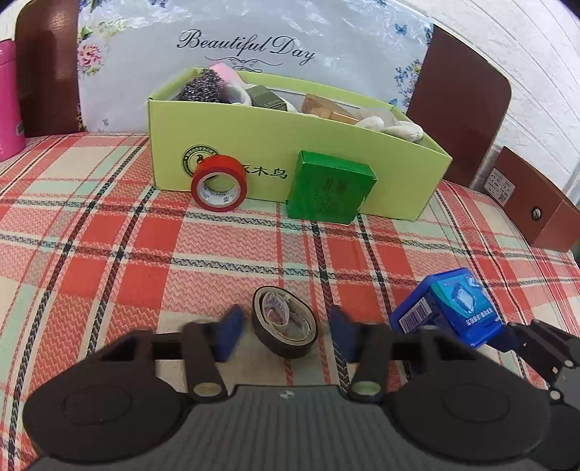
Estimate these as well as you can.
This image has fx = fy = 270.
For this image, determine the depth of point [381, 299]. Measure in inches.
In camera coordinates, point [381, 299] has a depth of 7.6 inches.
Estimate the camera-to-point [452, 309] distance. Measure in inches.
The camera is separated from point [452, 309] by 5.2 inches.
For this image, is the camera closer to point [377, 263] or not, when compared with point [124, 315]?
no
